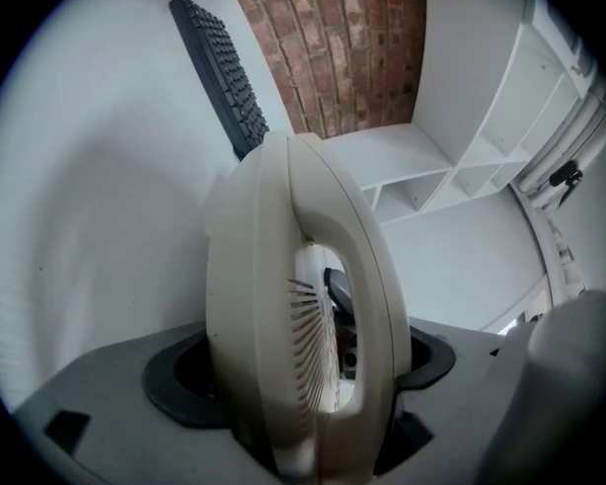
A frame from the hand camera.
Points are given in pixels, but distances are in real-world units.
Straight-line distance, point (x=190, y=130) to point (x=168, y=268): 13.6 cm.
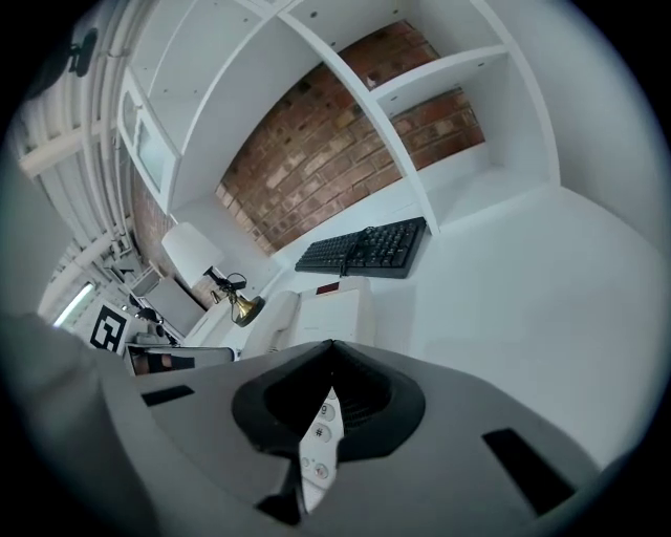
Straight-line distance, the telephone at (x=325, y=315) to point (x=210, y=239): 66.1 cm.
